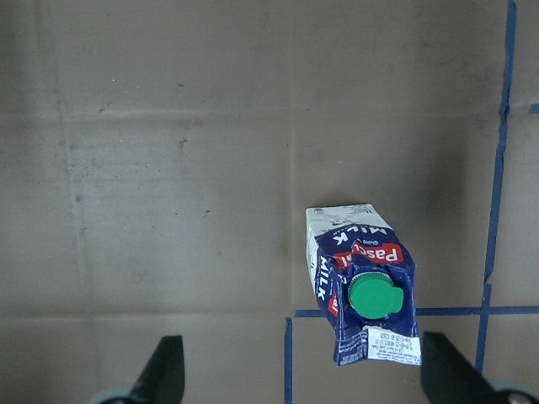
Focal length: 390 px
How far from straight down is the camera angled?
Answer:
About 13°
